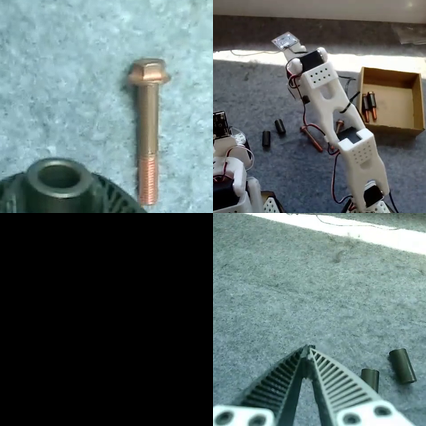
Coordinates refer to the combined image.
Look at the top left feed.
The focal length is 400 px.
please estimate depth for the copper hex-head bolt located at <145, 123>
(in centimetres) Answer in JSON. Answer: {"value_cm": 19.5}
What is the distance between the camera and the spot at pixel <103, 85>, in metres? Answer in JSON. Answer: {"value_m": 0.198}
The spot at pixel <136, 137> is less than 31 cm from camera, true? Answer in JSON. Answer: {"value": true}
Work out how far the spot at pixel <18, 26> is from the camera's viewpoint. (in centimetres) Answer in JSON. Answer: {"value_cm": 18.8}
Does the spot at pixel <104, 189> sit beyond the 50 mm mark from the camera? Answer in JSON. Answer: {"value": true}
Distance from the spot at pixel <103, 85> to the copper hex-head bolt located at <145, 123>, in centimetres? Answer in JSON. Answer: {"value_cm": 2.7}
